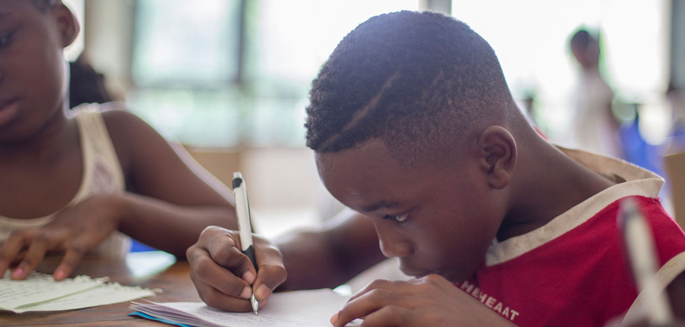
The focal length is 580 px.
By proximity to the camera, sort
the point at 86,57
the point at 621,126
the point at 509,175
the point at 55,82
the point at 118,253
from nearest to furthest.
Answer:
the point at 509,175, the point at 55,82, the point at 118,253, the point at 86,57, the point at 621,126

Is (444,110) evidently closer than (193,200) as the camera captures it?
Yes

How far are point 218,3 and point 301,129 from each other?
1.42 meters

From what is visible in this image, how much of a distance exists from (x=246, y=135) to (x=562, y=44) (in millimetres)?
3282

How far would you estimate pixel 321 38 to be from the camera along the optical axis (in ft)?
18.7

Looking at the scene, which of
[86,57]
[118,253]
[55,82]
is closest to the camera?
[55,82]

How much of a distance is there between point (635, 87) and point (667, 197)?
2776mm

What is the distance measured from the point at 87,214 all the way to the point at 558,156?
0.78m

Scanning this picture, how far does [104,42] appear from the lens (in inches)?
204

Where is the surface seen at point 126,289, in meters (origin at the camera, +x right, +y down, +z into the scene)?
(-0.32, 0.18, 0.86)

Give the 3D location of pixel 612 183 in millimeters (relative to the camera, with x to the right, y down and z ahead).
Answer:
(410, 30, 864)

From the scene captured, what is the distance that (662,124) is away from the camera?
6.00 meters

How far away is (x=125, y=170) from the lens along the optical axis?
1.33 metres

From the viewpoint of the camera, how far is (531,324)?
757mm

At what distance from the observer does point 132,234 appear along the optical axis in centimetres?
108

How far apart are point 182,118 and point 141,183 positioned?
4366mm

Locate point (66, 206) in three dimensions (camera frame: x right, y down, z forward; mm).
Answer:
(-539, 84, 1151)

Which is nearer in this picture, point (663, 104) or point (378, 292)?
point (378, 292)

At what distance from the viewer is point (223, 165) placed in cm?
520

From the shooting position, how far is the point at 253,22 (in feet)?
18.2

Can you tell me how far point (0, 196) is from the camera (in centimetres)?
116

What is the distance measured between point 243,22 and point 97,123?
439 centimetres

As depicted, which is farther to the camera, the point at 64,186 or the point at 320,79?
the point at 64,186
